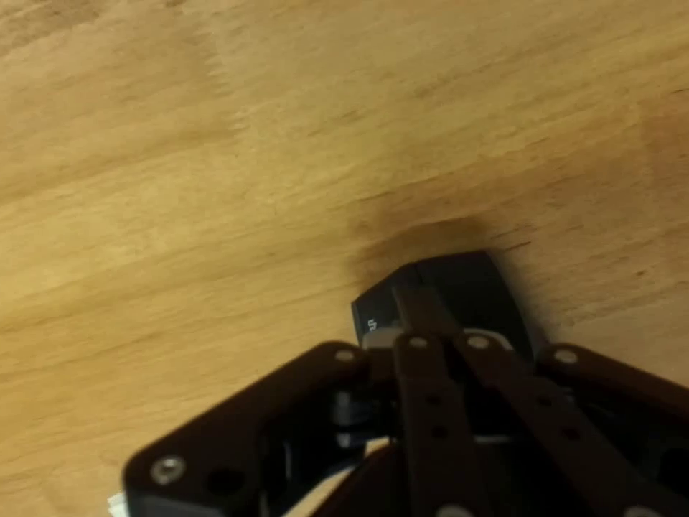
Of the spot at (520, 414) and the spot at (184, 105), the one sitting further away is the spot at (184, 105).
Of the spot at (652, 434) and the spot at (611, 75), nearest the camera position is the spot at (652, 434).
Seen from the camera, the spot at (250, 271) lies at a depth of 0.201 m.
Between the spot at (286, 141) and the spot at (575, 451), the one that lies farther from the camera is the spot at (286, 141).
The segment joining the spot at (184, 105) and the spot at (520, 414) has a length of 0.146 m.
